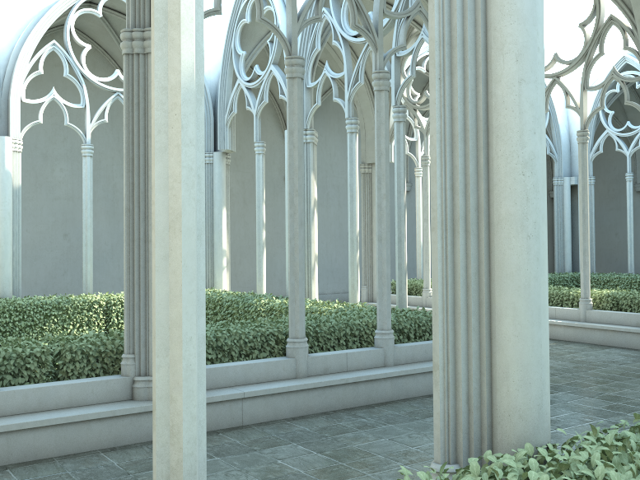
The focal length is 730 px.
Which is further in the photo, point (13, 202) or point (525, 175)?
point (13, 202)

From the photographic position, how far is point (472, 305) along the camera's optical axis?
351cm

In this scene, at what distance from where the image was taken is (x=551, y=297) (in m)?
15.1

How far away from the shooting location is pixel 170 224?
2761 mm

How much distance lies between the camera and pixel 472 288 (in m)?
3.51

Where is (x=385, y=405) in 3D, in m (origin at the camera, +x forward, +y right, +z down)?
(8.51, 0.77, 1.93)

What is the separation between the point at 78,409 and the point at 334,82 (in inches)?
310

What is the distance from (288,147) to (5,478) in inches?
174

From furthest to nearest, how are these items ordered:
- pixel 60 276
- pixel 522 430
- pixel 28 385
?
pixel 60 276, pixel 28 385, pixel 522 430

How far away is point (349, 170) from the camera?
41.1 feet

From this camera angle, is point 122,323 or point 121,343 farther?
point 122,323

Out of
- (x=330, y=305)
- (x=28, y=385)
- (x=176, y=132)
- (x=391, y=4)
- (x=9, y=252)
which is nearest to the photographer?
(x=176, y=132)

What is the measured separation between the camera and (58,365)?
26.6 feet

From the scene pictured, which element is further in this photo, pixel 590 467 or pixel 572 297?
pixel 572 297

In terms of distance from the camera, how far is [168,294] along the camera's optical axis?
2763 mm

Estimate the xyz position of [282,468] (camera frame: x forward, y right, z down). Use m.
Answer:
(6.16, -0.31, 1.92)

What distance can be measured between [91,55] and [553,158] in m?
14.6

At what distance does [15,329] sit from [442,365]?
1212 cm

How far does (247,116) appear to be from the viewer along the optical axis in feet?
73.3

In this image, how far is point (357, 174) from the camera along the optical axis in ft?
41.1

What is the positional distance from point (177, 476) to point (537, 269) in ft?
6.09

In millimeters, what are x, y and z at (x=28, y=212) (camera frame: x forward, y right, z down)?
(18906, -7434, -718)

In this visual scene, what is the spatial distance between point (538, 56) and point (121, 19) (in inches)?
628
